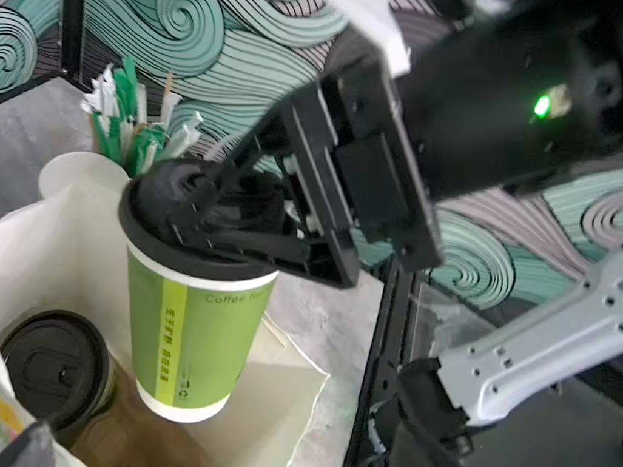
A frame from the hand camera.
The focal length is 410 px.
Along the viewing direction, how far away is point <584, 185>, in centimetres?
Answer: 66.0 cm.
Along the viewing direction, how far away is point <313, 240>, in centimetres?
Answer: 14.6 cm.
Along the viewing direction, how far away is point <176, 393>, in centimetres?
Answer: 22.6 cm.
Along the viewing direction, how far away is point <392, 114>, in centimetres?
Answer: 12.3 cm.
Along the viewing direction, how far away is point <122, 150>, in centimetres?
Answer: 40.3 cm.
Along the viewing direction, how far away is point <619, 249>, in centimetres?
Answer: 37.9 cm.
